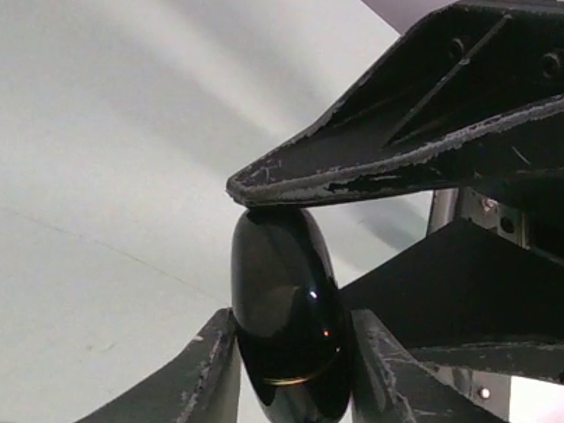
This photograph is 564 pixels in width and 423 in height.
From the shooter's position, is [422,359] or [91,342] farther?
[91,342]

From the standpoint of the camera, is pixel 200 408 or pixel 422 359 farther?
pixel 422 359

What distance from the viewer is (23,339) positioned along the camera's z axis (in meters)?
0.36

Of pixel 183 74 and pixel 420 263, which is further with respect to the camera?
pixel 183 74

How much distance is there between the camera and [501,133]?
0.12m

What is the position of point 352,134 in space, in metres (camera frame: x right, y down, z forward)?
(0.017, -0.019, 0.148)

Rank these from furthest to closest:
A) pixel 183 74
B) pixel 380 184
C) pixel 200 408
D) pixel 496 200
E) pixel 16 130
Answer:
pixel 183 74
pixel 16 130
pixel 496 200
pixel 380 184
pixel 200 408

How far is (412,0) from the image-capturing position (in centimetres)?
75.9

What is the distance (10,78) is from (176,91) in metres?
0.13

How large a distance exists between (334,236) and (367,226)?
0.154 feet

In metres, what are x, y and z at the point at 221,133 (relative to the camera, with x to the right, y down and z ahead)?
(-0.050, -0.065, 0.512)

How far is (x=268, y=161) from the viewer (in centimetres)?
14.9

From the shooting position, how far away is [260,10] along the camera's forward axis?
602 millimetres

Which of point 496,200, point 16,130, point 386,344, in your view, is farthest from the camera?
point 16,130

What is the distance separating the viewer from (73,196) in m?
0.42

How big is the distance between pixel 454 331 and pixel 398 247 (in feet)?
1.42

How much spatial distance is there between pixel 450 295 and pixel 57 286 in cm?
29.2

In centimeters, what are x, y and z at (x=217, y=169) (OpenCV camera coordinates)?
(-5.2, -3.3, 49.4)

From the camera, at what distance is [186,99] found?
1.655ft

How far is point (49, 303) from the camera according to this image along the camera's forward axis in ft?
1.24

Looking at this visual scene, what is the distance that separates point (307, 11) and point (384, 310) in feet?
1.75

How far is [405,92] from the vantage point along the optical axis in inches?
6.26

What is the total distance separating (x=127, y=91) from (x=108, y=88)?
1.5cm
